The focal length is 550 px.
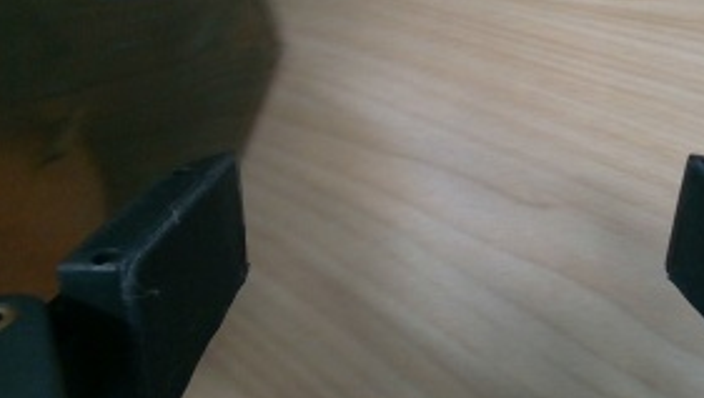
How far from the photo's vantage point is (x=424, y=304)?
14.1 centimetres

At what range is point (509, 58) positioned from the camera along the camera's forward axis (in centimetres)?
17.3

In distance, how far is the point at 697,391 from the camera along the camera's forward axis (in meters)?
0.115

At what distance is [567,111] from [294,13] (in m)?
0.113

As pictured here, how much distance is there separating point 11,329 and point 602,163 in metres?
0.137

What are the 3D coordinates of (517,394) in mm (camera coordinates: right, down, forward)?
(38, 45, 125)

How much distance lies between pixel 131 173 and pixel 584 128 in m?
0.148

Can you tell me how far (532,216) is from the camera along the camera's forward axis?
0.145m

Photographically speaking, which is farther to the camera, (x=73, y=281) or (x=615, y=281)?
(x=615, y=281)

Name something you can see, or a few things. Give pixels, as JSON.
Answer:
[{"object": "box wall", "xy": [46, 73]}]

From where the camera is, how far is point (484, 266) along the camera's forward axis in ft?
0.463

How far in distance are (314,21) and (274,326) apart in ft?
0.385

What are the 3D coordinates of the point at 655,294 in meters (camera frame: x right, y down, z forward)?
(0.073, 0.023, 0.126)

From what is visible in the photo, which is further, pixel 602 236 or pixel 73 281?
pixel 602 236

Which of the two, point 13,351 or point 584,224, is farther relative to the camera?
point 584,224

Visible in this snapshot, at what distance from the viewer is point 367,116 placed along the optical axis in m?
0.177

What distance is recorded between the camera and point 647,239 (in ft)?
0.437

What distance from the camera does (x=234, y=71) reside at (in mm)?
204
